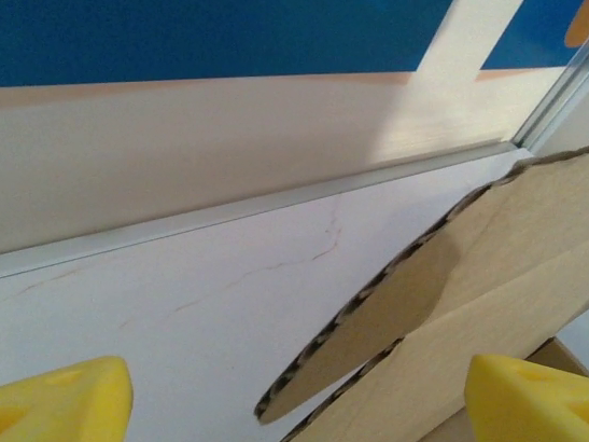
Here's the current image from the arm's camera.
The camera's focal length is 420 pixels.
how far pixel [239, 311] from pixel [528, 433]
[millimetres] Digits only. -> 281
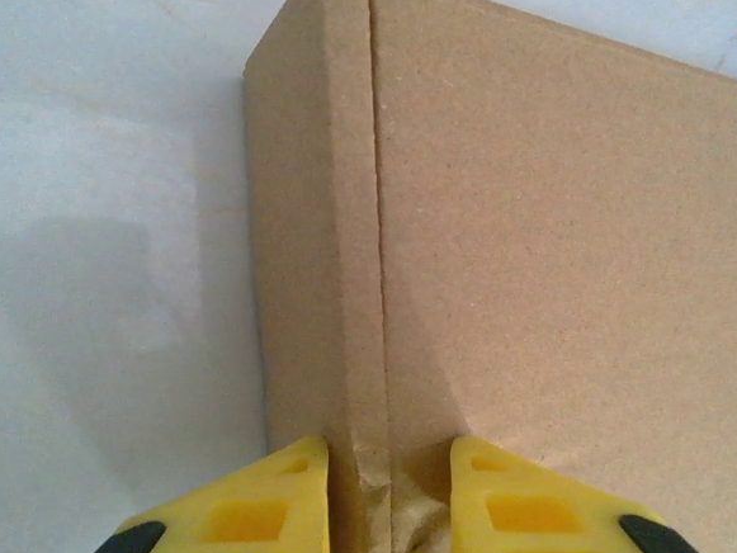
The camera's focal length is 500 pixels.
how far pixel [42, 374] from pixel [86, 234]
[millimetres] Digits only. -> 30
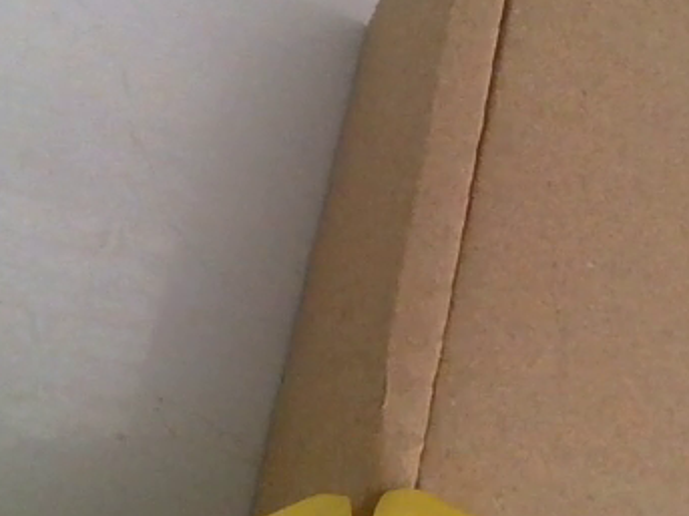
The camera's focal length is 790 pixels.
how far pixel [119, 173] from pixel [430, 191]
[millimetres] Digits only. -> 58
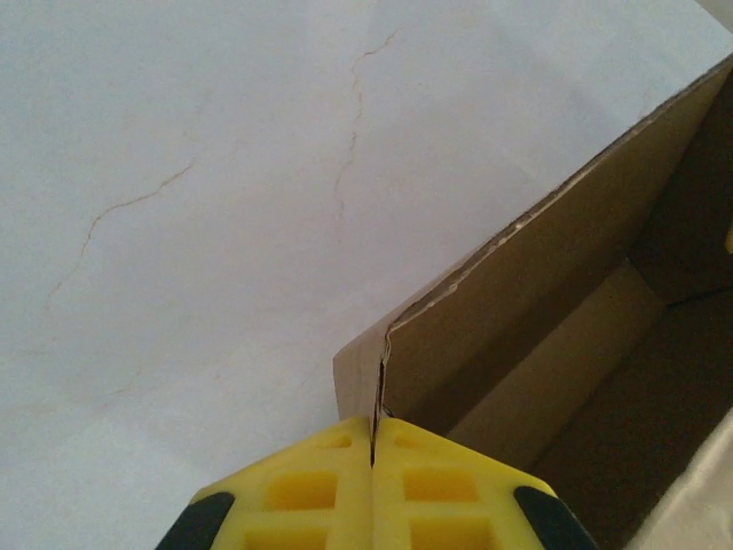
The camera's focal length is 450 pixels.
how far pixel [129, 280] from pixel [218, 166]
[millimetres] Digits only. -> 99
